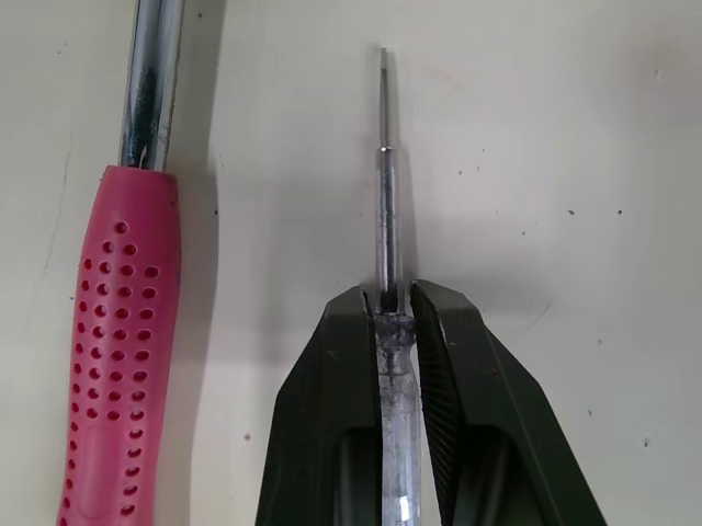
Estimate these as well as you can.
Q: The hammer at x=115, y=352 — depth?
A: approximately 9 cm
Q: Distance of the spot at pixel x=407, y=449 from camera < 4 cm?
A: nope
Q: Camera distance of the spot at pixel x=205, y=406?
A: approximately 10 cm
Q: I'd like the distance from the camera to the screwdriver at x=381, y=196.
A: approximately 10 cm
Q: Find the depth of the spot at pixel x=585, y=274.
A: approximately 10 cm
Q: Depth estimate for the spot at pixel x=528, y=217, please.
A: approximately 10 cm
Q: Distance of the screwdriver at x=381, y=196 relative to the spot at pixel x=407, y=449?
A: approximately 6 cm
